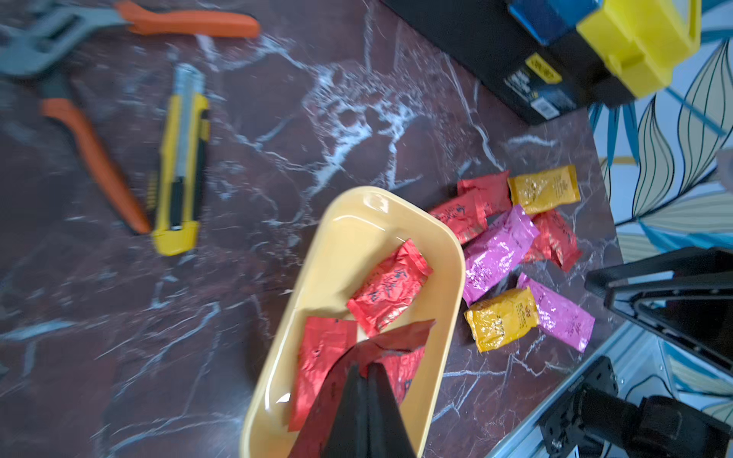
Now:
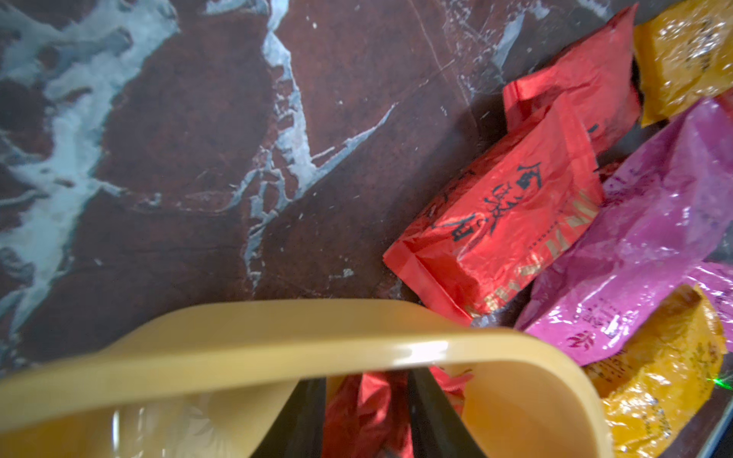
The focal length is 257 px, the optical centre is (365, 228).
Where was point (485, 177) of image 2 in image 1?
[446, 204]
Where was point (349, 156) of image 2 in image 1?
[405, 185]
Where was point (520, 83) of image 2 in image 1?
[463, 181]
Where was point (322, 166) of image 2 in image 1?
[397, 185]
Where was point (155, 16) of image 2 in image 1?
[366, 130]
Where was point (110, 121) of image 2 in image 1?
[348, 152]
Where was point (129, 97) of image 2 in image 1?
[355, 148]
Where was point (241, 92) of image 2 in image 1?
[380, 156]
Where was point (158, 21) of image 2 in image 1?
[366, 132]
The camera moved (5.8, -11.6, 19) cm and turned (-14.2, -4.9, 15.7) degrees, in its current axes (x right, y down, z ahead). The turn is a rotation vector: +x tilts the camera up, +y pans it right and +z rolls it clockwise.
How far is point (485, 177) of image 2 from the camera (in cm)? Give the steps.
In image 1: (446, 204)
Lens distortion: small
Without the rotation = (446, 204) rotated by (14.2, 4.9, -15.7) degrees = (457, 109)
Shift in y = 109 − 177 = -68 px
Pixels from centre = 109 − 228 = -119 px
Depth = (focal length × move down − pixels from centre × move ahead) ÷ shift = (257 × (-11.6) − (-119) × 19) ÷ (-68) = (-2981.2 − (-2261)) ÷ (-68) = -720.2 ÷ (-68) = 10.6 cm
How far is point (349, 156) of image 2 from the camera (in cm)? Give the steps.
In image 1: (405, 185)
Lens distortion: small
Without the rotation = (405, 185) rotated by (14.2, 4.9, -15.7) degrees = (408, 101)
Shift in x = 408 − 349 = 59 px
Pixels from centre = 408 − 365 = 43 px
Depth = (focal length × move right − pixels from centre × move ahead) ÷ shift = (257 × 5.8 − 43 × 19) ÷ 59 = (1490.6 − 817) ÷ 59 = 673.6 ÷ 59 = 11.4 cm
